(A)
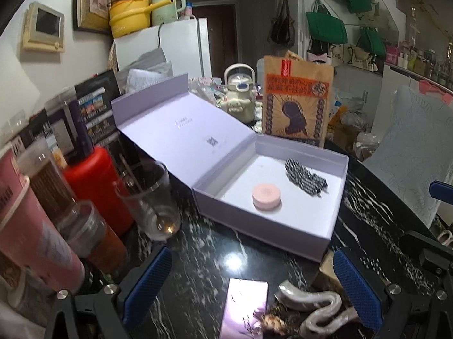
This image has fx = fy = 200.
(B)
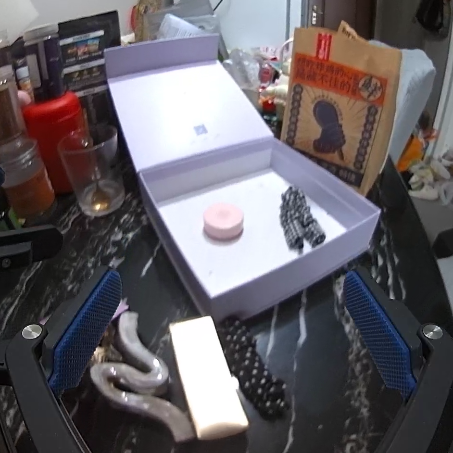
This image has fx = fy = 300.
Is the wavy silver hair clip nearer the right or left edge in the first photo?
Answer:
right
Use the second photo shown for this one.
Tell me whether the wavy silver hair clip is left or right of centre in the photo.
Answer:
left
